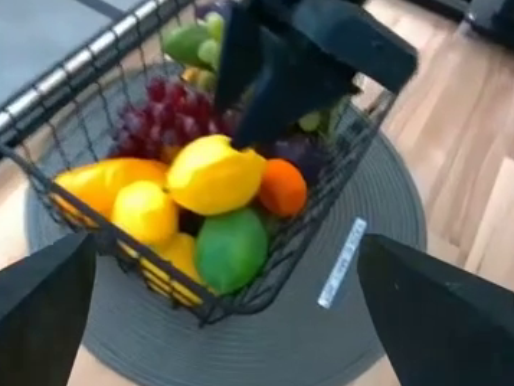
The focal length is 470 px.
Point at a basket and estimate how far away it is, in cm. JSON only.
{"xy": [52, 124], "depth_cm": 46.7}
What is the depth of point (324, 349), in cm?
36.2
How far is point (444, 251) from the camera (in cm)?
42.2
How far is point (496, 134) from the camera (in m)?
0.512
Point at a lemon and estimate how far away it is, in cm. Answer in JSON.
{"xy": [144, 211], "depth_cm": 32.2}
